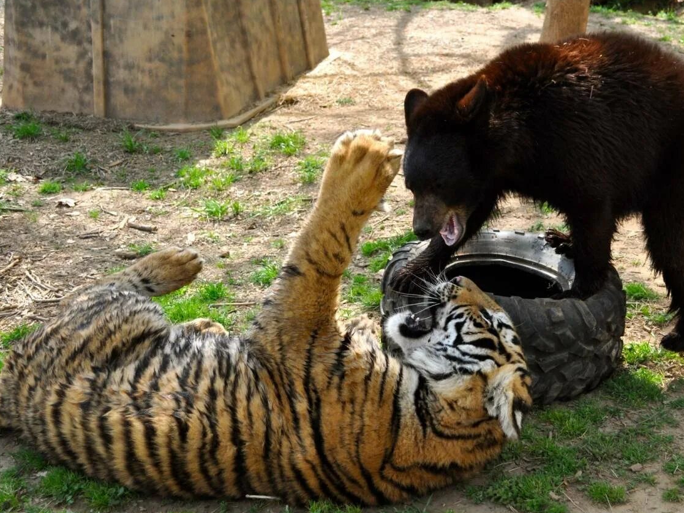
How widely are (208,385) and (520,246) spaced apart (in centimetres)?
270

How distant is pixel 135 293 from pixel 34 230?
8.67ft

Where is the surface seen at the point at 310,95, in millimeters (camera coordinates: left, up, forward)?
(418, 2134, 10140)

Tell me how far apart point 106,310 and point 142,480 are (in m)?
1.07

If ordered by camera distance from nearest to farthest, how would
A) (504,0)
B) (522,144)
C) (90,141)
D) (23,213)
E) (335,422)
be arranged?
(335,422) → (522,144) → (23,213) → (90,141) → (504,0)

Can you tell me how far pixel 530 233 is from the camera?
5.73m

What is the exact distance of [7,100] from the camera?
948 cm

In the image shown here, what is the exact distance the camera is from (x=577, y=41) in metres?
5.18

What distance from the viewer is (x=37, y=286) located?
6091mm

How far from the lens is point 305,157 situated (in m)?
8.33

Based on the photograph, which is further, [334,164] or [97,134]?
[97,134]

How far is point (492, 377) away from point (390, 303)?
1232mm

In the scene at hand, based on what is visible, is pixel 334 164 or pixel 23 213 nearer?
pixel 334 164

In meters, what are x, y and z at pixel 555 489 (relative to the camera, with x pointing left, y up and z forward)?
(-1.13, -1.23, 3.92)

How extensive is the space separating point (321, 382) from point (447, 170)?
69.7 inches

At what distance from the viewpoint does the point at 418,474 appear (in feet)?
12.3

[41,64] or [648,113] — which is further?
[41,64]

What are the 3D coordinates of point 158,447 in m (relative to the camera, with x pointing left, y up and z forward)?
(0.89, -0.93, 3.71)

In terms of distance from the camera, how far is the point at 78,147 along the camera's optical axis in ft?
28.3

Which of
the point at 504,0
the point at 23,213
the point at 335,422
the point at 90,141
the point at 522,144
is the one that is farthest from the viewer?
the point at 504,0

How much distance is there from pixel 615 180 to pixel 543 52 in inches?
39.4

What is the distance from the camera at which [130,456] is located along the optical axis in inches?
148

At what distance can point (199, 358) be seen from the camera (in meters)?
4.05
